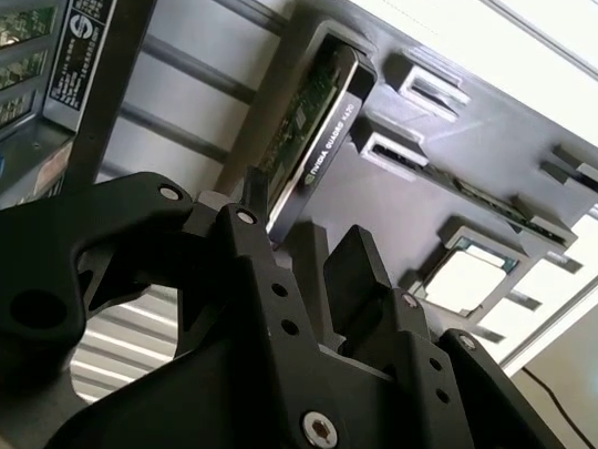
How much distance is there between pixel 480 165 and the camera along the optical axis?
0.261 metres

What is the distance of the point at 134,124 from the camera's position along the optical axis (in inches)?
9.73

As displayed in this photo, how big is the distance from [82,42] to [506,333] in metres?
0.343

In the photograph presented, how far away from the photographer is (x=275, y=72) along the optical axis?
0.231m

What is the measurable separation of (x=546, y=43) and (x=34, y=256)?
25.8 centimetres

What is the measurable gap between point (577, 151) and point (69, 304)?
0.281 meters

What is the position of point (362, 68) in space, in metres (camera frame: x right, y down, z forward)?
(0.024, -0.058, 0.165)

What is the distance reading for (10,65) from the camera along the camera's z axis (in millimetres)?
172

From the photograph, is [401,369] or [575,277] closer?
[401,369]

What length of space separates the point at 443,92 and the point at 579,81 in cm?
8.8

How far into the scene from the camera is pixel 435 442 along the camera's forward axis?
2.77 inches

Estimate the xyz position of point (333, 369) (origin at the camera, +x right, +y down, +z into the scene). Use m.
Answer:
(0.007, 0.028, 0.084)

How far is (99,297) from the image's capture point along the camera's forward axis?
0.096 meters

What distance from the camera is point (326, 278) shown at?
156 millimetres

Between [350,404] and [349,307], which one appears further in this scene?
[349,307]

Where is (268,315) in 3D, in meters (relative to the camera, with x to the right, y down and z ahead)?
(-0.005, 0.016, 0.078)

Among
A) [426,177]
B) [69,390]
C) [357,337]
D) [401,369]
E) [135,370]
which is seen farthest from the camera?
[135,370]

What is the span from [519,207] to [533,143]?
0.039 m

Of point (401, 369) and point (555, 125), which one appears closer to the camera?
point (401, 369)

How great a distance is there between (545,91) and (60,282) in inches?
10.31

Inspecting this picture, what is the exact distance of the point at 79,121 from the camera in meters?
0.225

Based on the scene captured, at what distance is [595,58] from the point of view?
0.238 m

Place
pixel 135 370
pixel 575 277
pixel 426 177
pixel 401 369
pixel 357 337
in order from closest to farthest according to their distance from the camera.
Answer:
pixel 401 369
pixel 357 337
pixel 426 177
pixel 575 277
pixel 135 370
